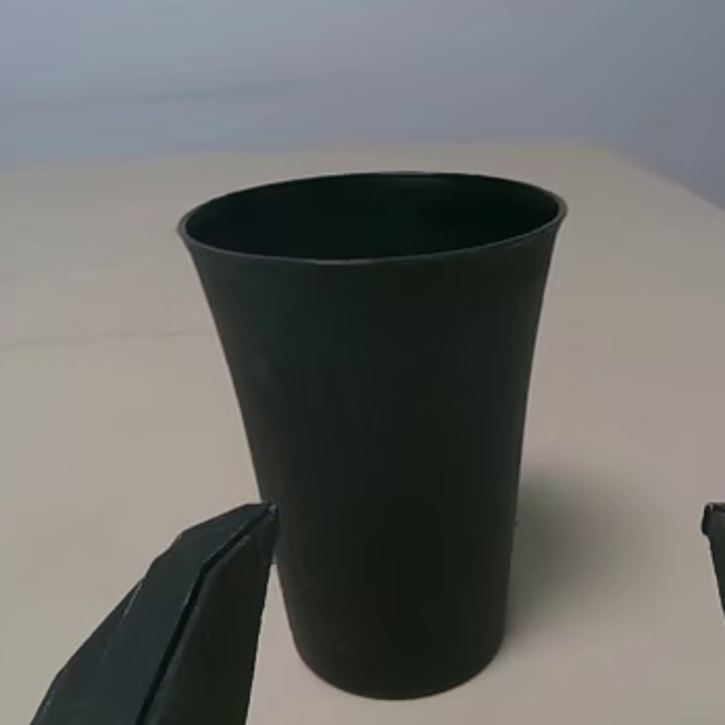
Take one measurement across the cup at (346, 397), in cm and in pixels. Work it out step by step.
Physical size ~ 13.2 cm
Endpoints: (307, 665), (379, 173)
Size in the image = sqrt((379 - 307)**2 + (665 - 173)**2) = 497 px
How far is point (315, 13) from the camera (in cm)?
103.3
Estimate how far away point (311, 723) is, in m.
0.207
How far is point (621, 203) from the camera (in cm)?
69.9
